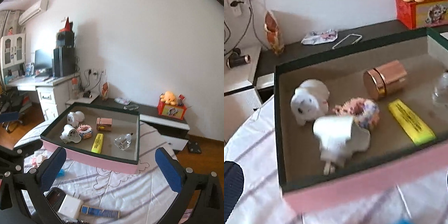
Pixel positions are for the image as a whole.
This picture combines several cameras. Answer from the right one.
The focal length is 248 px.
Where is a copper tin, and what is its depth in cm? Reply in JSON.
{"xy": [385, 78], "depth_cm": 33.8}
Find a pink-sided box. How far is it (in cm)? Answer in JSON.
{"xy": [390, 180], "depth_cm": 23.7}
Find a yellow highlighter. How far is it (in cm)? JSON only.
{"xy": [411, 123], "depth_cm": 29.6}
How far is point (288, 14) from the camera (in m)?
1.25
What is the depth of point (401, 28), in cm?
125.1
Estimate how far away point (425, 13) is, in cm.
117.1
